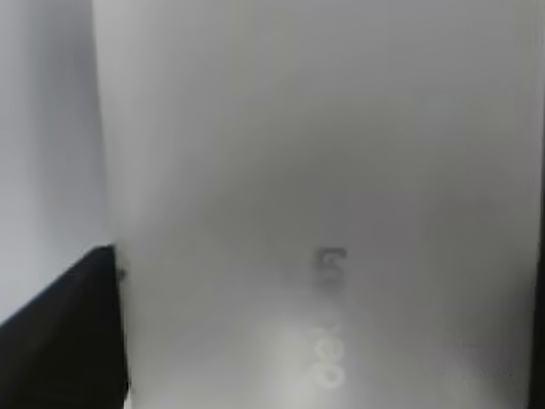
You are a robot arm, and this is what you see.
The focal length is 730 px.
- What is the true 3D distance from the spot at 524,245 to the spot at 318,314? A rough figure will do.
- It comes to 3 centimetres.
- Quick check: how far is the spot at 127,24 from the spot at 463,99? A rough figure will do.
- I get 5 centimetres.
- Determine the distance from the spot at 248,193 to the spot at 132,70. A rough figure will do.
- About 2 centimetres.
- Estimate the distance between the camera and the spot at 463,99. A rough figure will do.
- 10 centimetres.
